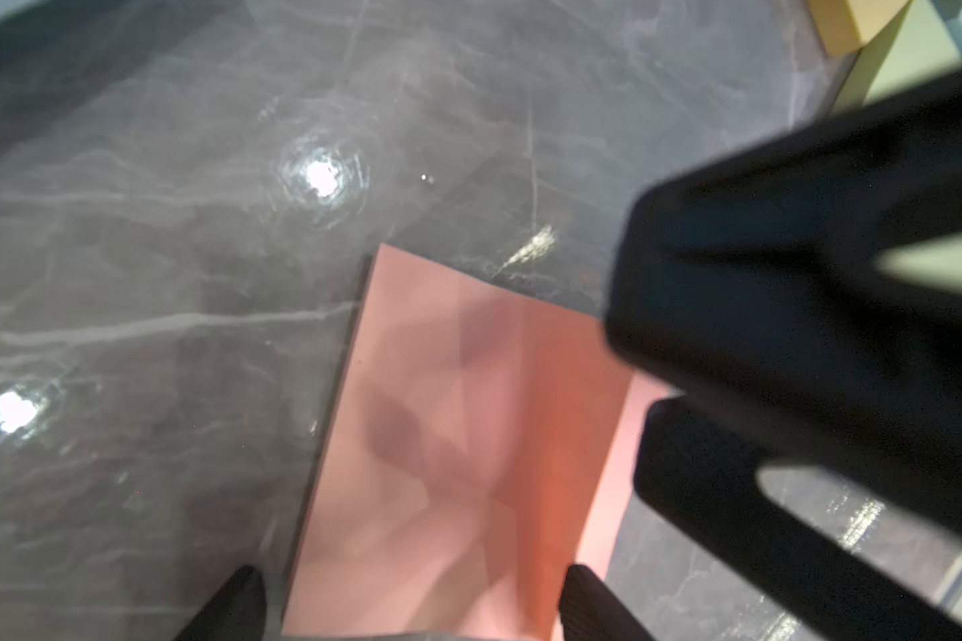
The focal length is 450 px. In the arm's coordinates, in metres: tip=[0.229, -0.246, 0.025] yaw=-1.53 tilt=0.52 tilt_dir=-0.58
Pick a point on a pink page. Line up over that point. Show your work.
Pink page: pixel (476, 472)
Spot straight below the gripper: (400, 562)
Offset right in the picture ~ 0.019 m
Offset up in the picture ~ 0.018 m
Picture right, in the arm's axes = (cos(yaw), sin(yaw)) = (cos(-1.53), sin(-1.53)) = (0.041, -0.999)
Picture up, in the arm's axes = (-sin(yaw), cos(yaw)) = (0.999, 0.041)
Move = offset right * picture right + offset up * picture up = 0.019 * (0.041, -0.999) + 0.018 * (0.999, 0.041) = (0.019, -0.018) m
Target = tip + move = (0.229, -0.246) + (0.019, -0.018) = (0.248, -0.264) m
Distance to move = sqrt(0.019**2 + (-0.018)**2) = 0.026 m
Lined up before the move (within 0.02 m)? 0.026 >= 0.02, so no
